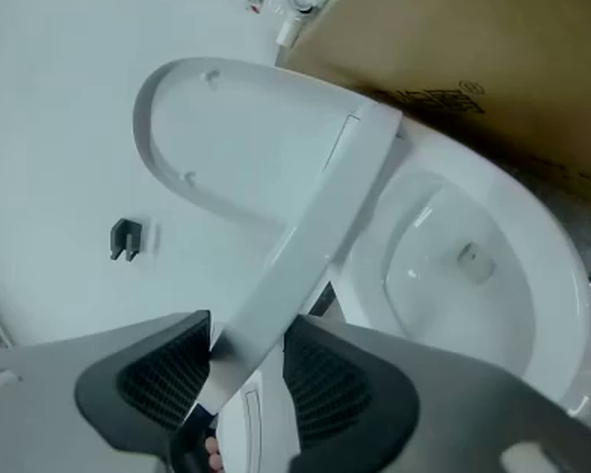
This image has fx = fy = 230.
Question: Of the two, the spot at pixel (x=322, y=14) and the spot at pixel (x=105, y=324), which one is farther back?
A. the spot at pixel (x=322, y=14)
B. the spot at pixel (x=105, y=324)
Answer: B. the spot at pixel (x=105, y=324)

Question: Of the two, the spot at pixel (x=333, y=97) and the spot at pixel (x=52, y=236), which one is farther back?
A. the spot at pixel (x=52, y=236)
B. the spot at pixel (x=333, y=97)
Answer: A. the spot at pixel (x=52, y=236)

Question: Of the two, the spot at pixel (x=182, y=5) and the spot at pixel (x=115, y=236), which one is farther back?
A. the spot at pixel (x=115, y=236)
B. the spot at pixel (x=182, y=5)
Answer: A. the spot at pixel (x=115, y=236)

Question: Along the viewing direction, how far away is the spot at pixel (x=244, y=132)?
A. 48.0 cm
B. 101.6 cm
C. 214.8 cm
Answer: A. 48.0 cm

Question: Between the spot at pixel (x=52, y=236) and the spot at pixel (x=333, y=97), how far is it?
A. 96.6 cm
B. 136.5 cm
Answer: B. 136.5 cm

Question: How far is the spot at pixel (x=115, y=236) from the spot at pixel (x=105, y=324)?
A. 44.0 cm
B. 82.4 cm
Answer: B. 82.4 cm

